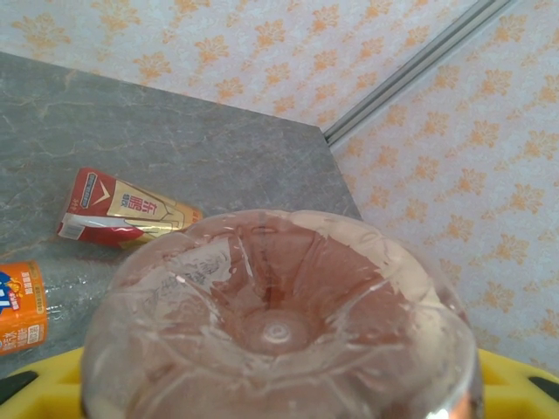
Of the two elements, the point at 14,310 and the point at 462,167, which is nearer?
the point at 14,310

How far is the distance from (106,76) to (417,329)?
563 millimetres

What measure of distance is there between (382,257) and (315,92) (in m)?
0.688

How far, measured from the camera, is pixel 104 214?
1.110 feet

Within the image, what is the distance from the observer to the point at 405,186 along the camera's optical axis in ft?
2.495

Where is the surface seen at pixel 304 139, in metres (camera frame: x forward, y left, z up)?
(0.777, -0.066, 0.161)

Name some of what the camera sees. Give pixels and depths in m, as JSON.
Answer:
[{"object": "red-and-gold labelled bottle", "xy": [123, 210], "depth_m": 0.350}]

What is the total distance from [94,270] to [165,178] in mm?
167

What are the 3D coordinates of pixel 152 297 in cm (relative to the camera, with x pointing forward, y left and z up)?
(7.3, 2.6, -1.9)

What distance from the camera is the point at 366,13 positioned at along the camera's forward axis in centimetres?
57.0

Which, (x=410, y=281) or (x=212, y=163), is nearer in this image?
(x=410, y=281)

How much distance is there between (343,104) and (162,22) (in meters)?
0.460

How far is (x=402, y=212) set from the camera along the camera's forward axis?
765 mm

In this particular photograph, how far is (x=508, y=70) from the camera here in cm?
61.7

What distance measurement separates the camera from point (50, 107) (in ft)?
1.375

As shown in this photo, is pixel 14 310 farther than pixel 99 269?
No

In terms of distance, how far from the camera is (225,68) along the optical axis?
574mm

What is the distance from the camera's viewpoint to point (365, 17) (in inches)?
22.82
